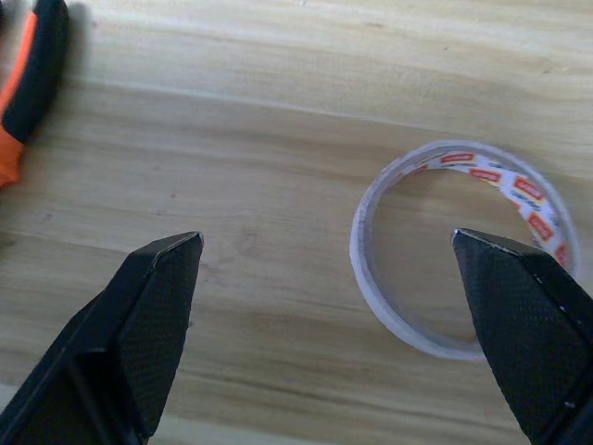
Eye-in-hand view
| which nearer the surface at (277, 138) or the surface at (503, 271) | the surface at (503, 271) |
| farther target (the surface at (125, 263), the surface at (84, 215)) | the surface at (84, 215) |
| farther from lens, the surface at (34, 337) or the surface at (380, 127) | the surface at (380, 127) |
